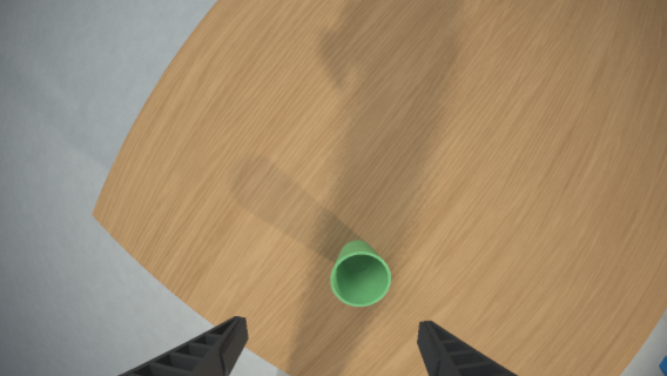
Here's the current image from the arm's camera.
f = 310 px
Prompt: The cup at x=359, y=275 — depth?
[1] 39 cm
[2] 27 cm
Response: [1]

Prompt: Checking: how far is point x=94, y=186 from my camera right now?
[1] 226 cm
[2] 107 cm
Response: [2]

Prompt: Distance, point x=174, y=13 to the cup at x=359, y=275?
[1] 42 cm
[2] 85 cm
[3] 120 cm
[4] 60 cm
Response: [3]

